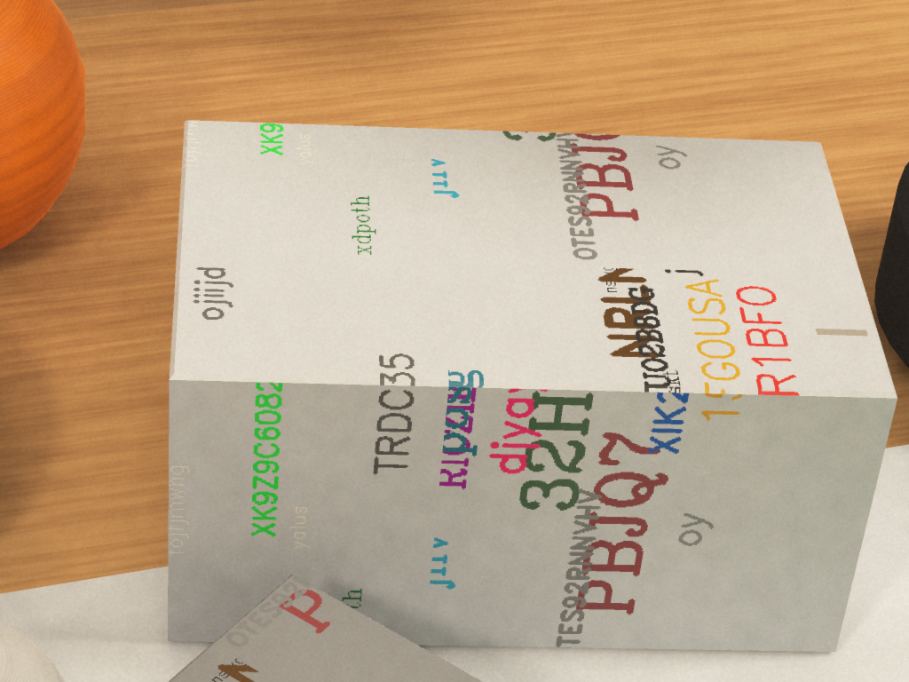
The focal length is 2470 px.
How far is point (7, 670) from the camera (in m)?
0.396
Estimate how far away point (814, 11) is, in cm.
66.2
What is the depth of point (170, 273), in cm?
55.0
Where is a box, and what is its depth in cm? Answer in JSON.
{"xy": [520, 386], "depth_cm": 42.4}
